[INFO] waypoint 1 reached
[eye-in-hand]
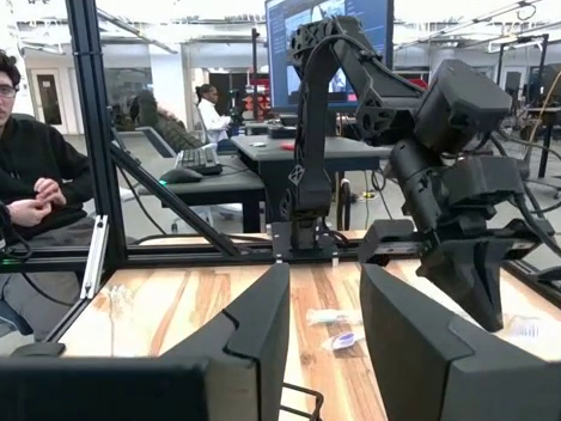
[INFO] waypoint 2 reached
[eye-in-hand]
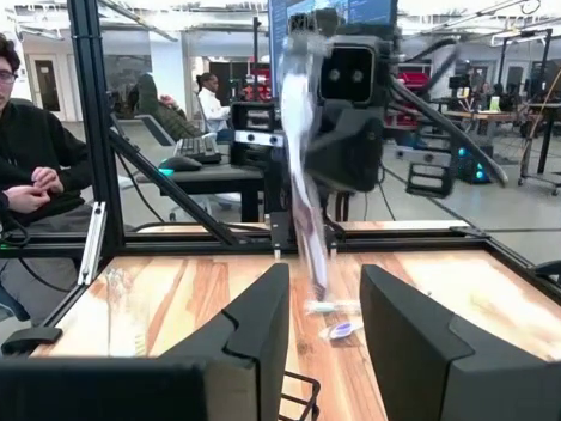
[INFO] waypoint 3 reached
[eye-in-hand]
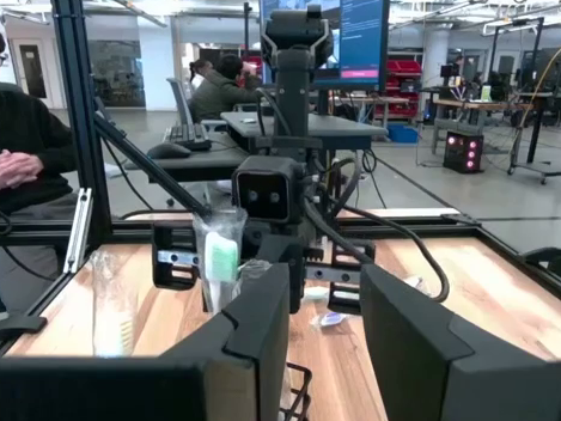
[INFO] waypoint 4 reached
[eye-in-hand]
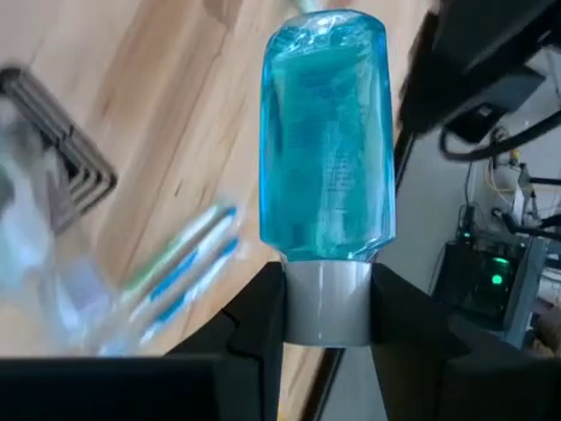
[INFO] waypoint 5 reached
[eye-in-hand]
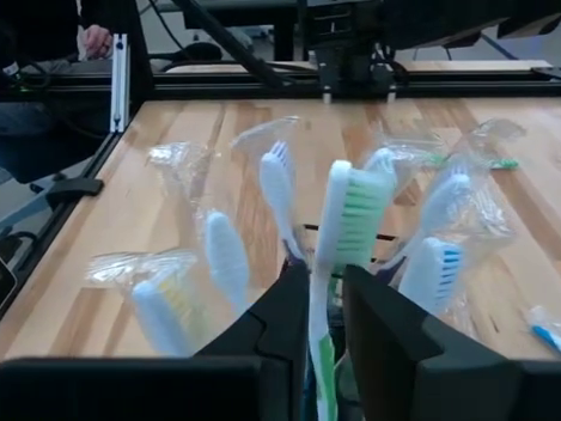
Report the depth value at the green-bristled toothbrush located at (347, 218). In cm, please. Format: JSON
{"answer_cm": 11}
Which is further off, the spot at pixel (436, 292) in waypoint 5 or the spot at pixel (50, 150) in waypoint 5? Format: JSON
{"answer": "spot at pixel (50, 150) in waypoint 5"}
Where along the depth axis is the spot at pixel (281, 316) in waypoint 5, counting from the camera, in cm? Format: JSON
{"answer_cm": 7}
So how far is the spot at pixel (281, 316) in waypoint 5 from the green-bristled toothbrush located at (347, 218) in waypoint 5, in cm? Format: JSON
{"answer_cm": 5}
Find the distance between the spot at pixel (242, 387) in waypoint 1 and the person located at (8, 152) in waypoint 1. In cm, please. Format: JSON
{"answer_cm": 163}
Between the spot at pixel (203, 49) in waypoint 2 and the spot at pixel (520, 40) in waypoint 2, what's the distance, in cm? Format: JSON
{"answer_cm": 383}
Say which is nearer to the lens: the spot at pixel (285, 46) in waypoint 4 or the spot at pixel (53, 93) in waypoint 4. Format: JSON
{"answer": "spot at pixel (285, 46) in waypoint 4"}
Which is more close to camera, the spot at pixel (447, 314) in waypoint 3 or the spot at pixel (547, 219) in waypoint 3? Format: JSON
{"answer": "spot at pixel (447, 314) in waypoint 3"}
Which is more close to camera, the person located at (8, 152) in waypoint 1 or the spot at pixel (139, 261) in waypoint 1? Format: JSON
{"answer": "spot at pixel (139, 261) in waypoint 1"}
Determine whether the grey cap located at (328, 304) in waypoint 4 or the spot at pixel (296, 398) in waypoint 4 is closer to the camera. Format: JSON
{"answer": "grey cap located at (328, 304) in waypoint 4"}
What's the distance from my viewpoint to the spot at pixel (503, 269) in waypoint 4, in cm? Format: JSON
{"answer_cm": 267}
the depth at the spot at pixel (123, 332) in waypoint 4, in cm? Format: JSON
{"answer_cm": 34}
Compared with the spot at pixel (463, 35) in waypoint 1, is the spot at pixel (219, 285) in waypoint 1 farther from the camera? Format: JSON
{"answer": false}
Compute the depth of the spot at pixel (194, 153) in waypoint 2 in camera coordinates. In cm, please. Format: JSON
{"answer_cm": 124}
